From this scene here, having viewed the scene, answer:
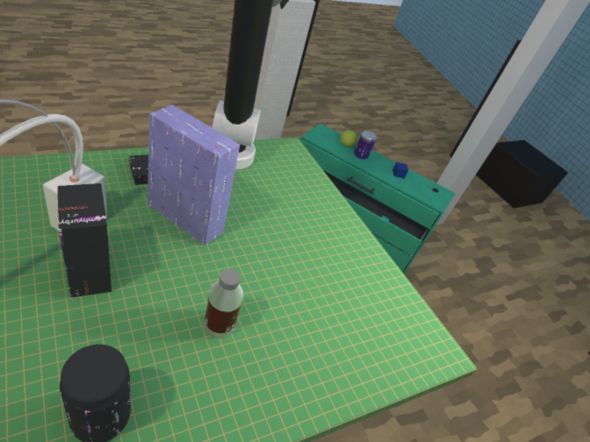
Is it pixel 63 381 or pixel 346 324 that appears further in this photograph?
pixel 346 324

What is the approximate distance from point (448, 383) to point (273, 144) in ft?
2.31

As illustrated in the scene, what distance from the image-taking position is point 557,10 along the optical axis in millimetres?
1749

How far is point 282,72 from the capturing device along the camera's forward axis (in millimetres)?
2215

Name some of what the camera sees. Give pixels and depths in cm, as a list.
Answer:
- box [190, 172]: 75.0 cm
- bottle [223, 304]: 63.5 cm
- jar [96, 393]: 46.7 cm

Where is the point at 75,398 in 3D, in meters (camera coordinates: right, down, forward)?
(-0.241, 0.196, 0.458)

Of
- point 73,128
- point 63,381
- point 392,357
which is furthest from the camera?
point 392,357

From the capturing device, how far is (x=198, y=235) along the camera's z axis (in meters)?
0.83

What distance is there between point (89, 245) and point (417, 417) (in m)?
1.45

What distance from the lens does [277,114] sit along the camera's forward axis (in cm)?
239.0

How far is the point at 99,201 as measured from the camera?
2.066 feet

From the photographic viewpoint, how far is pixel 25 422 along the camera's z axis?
53.4cm

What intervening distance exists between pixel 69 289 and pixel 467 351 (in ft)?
5.71

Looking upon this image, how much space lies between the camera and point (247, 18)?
30.00 inches

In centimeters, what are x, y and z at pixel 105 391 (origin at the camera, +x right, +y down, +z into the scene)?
(-21.3, 19.2, 47.1)

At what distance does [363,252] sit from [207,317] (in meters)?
0.39

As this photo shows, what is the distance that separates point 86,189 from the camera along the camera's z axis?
2.100 feet
